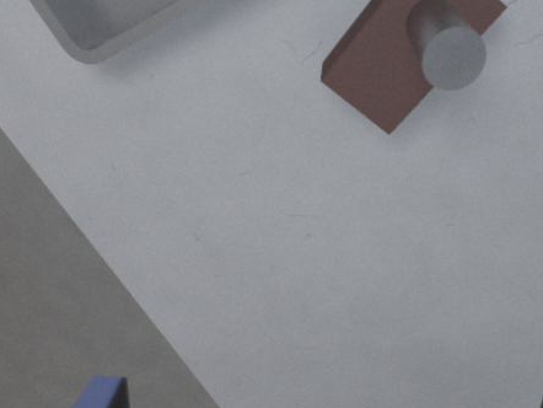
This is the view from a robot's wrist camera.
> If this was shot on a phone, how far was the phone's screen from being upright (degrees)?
60
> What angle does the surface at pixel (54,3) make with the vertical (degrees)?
1
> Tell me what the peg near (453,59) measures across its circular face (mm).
22
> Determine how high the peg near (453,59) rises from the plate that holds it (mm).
59
